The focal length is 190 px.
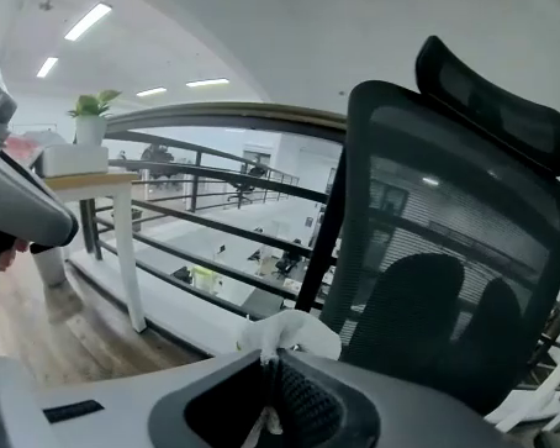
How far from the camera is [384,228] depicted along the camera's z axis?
0.234m

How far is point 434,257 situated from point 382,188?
11.8cm

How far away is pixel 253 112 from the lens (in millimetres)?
522

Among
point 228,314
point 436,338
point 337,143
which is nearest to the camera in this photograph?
point 436,338

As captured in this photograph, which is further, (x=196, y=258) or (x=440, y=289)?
(x=196, y=258)

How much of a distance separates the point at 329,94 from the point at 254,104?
4.114 m

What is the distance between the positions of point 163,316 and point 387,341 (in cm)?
95.3

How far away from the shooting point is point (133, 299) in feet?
2.135

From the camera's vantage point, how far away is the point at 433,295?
0.206 meters

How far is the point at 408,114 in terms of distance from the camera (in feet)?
0.776

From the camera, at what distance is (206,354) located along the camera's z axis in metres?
0.637

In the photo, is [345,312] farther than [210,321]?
No

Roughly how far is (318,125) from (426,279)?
1.454 ft

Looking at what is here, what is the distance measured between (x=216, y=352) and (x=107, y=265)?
1011mm

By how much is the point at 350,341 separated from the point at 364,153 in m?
0.265

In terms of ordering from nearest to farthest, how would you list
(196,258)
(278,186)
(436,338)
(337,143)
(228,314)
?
(436,338), (337,143), (278,186), (196,258), (228,314)

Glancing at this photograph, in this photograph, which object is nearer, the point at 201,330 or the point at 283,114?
the point at 283,114

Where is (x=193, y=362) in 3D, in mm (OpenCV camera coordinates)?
(-382, 590, 622)

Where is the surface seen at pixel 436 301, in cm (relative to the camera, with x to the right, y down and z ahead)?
(22.2, 9.9, 20.4)

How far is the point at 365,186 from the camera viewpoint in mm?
245

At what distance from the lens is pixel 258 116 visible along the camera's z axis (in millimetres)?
523

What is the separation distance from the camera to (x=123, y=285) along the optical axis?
628mm

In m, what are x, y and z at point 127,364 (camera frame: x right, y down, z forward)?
(-0.653, 0.569, 0.503)
